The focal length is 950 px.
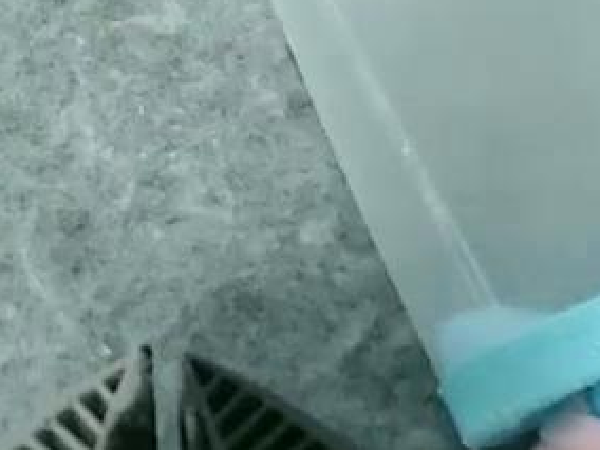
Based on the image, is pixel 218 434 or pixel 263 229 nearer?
pixel 218 434

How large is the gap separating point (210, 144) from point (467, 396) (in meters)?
0.061

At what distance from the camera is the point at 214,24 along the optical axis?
6.55 inches

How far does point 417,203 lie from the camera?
15.2cm

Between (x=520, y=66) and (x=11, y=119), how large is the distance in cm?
8.7

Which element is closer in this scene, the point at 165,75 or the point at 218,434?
the point at 218,434

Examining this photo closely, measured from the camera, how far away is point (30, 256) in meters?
0.158

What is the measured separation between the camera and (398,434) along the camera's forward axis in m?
0.143

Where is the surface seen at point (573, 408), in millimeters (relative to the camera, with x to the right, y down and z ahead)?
(37, 25, 133)

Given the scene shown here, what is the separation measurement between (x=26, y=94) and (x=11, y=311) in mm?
39

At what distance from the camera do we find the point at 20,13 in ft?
0.566

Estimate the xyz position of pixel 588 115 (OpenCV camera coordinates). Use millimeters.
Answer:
(45, -17, 152)

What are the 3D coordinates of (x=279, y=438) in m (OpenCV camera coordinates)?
(-0.002, 0.025, 0.111)

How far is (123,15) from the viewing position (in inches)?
6.67

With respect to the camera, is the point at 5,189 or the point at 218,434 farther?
the point at 5,189

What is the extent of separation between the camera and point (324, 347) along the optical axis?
5.81 inches

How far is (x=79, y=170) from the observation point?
0.162 meters

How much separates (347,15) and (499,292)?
0.177ft

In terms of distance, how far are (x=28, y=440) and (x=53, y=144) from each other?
0.068m

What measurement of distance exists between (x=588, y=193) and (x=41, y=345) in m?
0.090

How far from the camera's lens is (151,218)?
0.157 meters
